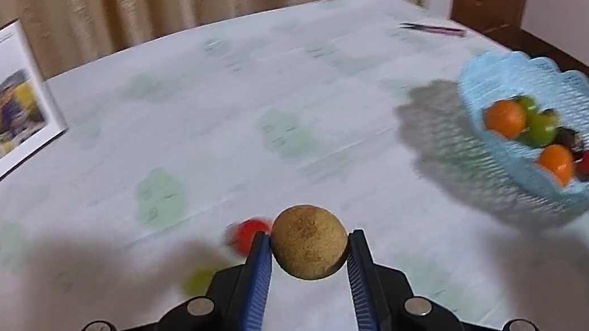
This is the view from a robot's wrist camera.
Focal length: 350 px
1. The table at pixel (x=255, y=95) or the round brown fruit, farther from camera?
The table.
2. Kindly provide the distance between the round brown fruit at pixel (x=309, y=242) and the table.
Approximately 269 mm.
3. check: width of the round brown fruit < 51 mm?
Yes.
